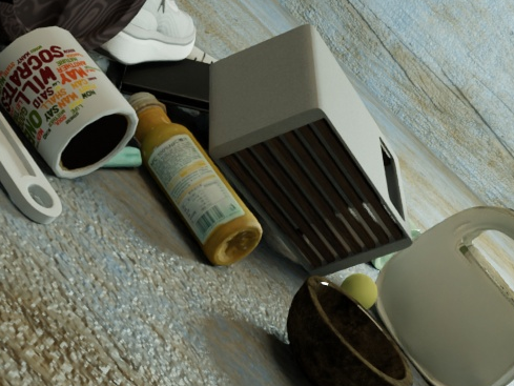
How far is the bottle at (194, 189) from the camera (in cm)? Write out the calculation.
Opposite edges: (134, 93), (245, 257)
Physical span ≈ 17.7 cm
Apparent span = √((245 - 134)² + (257 - 93)²) = 198 px
Focal length ≈ 960 px
Distance from the camera = focal length × physical span / apparent span = 960 × 17.7 / 198 = 85.8 cm
